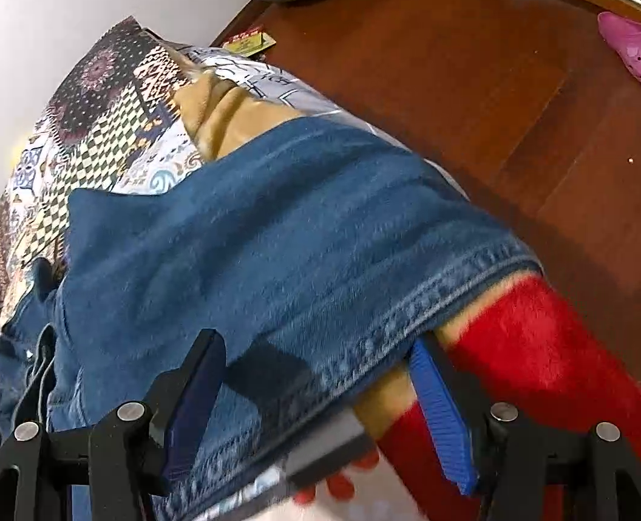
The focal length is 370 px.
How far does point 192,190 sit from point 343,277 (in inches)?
3.83

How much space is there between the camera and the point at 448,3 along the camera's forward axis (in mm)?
805

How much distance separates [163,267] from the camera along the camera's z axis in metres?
0.152

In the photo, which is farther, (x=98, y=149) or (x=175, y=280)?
(x=98, y=149)

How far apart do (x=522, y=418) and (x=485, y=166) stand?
696 millimetres

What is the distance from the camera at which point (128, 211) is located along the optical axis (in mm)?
177

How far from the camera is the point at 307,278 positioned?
0.447 feet

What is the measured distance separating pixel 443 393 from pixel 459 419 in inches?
0.42

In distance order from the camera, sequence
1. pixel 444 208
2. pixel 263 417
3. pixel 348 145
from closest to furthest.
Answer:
pixel 263 417, pixel 444 208, pixel 348 145

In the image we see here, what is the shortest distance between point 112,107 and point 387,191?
0.537m

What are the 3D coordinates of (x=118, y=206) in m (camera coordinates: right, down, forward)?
(-0.109, -0.029, 0.179)

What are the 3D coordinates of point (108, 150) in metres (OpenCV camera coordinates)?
(-0.293, -0.150, 0.441)

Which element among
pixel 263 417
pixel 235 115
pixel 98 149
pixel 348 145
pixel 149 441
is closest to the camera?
pixel 149 441

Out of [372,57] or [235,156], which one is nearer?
[235,156]

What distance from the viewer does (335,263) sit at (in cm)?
13.5

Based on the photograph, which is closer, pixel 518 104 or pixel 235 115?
pixel 235 115

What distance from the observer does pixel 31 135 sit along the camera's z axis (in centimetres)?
54.3

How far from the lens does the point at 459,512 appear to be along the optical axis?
3.10 inches

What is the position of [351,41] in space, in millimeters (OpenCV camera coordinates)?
(94, -635, 953)

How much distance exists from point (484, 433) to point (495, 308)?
0.045m

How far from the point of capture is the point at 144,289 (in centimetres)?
14.8

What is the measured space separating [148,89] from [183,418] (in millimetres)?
494

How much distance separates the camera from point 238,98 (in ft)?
0.867
